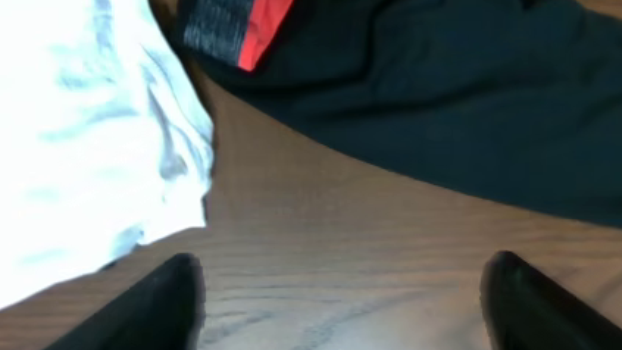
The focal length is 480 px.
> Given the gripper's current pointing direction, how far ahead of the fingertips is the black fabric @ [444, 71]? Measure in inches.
10.2 in
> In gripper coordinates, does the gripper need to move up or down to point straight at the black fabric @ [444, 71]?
down
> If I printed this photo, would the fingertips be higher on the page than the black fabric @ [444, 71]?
no
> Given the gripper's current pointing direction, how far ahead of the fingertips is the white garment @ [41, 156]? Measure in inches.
5.5 in
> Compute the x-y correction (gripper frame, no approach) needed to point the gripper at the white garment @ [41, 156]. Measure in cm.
15.7 cm to the left / 6.0 cm down
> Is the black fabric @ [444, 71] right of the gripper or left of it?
right
